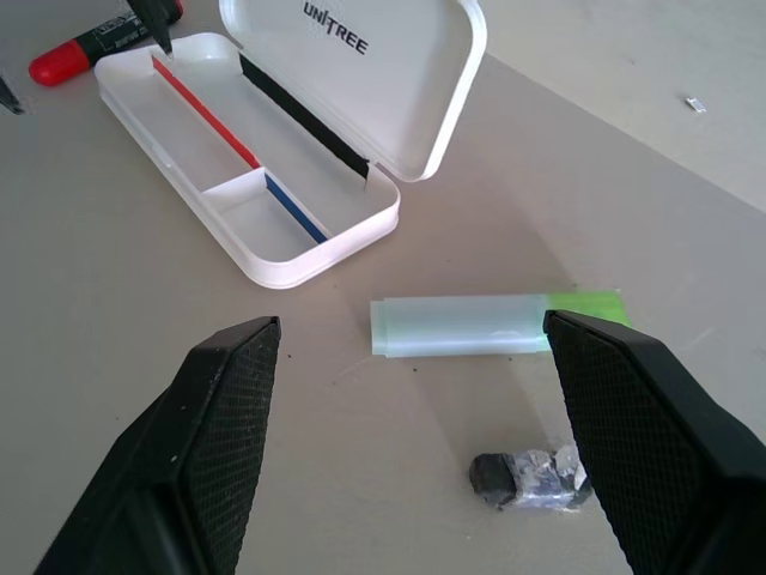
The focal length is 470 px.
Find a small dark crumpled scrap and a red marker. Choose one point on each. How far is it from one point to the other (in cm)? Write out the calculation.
Small dark crumpled scrap: at (533, 472), depth ≈ 15.7 cm
Red marker: at (73, 55), depth ≈ 28.3 cm
Offset across the image ≈ 31.1 cm
Depth offset = 28.3 − 15.7 = 12.6 cm
Distance = √(offset across the image² + depth offset²) = √(31.1² + 12.6²) = 33.6 cm
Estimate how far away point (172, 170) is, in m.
0.24
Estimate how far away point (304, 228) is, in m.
0.23
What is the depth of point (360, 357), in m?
0.20
